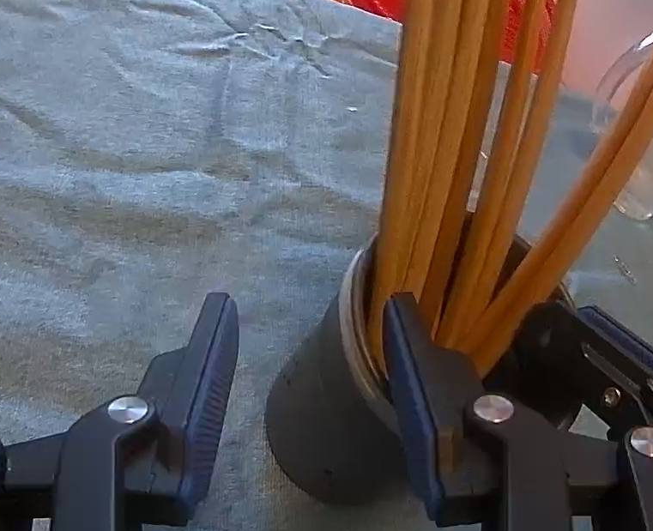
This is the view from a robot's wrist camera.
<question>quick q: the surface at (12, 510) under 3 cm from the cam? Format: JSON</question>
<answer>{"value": false}</answer>
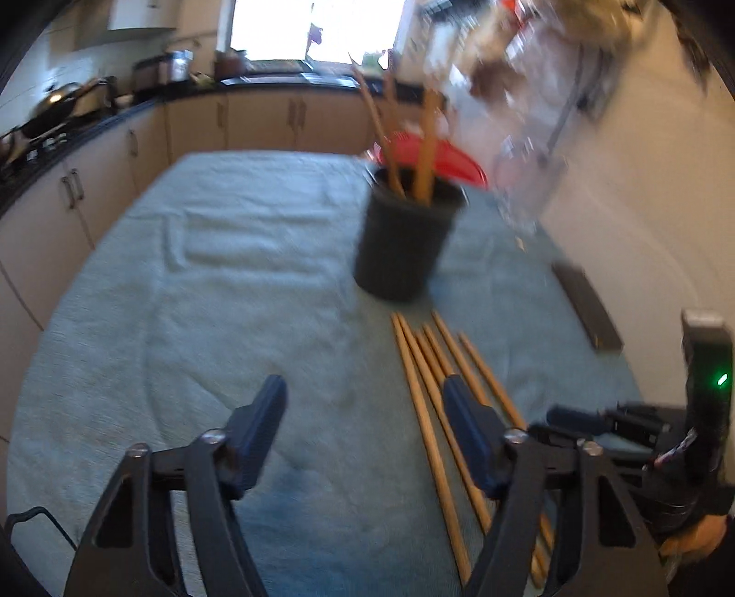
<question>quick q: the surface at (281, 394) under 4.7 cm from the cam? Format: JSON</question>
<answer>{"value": false}</answer>
